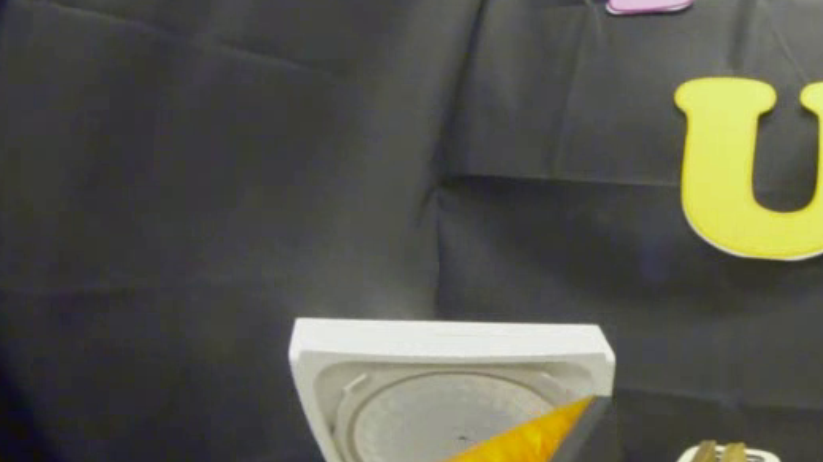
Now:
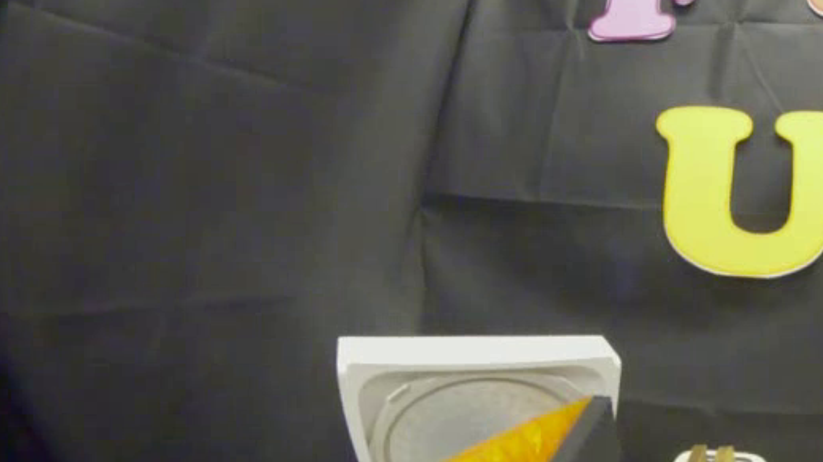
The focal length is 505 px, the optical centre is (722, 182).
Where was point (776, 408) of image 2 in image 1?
[799, 403]
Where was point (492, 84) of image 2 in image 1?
[509, 62]
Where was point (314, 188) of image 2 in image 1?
[324, 169]
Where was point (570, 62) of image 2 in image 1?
[587, 36]
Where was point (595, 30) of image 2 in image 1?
[613, 4]
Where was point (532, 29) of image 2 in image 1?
[550, 5]
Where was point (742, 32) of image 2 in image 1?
[765, 1]
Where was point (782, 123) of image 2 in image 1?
[807, 93]
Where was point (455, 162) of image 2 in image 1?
[472, 140]
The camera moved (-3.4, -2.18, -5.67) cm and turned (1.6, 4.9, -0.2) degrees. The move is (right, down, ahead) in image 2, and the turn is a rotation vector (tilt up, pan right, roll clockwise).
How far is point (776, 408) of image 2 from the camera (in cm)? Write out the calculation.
In image 1: (799, 403)
Lens distortion: too large to triangulate
Depth by eye ≈ 82.2 cm
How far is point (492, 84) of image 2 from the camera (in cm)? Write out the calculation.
In image 1: (509, 62)
Lens distortion: too large to triangulate
Depth by eye ≈ 100.0 cm
